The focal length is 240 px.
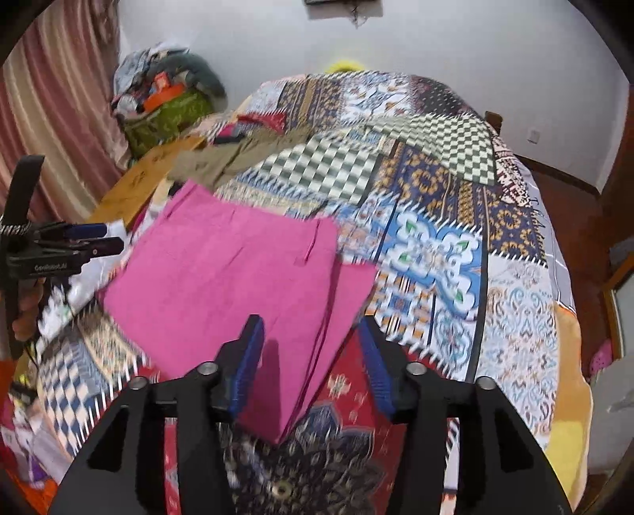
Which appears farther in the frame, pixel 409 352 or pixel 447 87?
pixel 447 87

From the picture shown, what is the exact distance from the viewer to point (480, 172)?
0.33 m

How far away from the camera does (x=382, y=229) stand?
28.5cm

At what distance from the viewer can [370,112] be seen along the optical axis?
1.691ft

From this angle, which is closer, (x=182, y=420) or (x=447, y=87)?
(x=182, y=420)

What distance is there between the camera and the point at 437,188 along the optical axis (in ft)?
1.03

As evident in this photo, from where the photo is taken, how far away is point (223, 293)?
17.6 cm

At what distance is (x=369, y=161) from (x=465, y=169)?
190 mm

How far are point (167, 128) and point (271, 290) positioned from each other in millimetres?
1623

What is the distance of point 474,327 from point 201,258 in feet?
0.89

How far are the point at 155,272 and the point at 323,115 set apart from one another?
1.926ft

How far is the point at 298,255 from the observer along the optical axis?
7.56 inches

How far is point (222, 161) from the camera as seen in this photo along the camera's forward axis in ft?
1.60

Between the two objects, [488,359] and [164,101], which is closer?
[488,359]

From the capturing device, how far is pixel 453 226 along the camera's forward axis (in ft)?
0.94

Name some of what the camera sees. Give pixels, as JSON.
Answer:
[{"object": "curtain", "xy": [50, 119]}]

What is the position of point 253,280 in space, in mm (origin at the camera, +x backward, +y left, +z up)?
(-182, 43, -13)

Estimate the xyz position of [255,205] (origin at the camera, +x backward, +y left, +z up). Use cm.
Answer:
(-30.9, 7.1, 7.5)
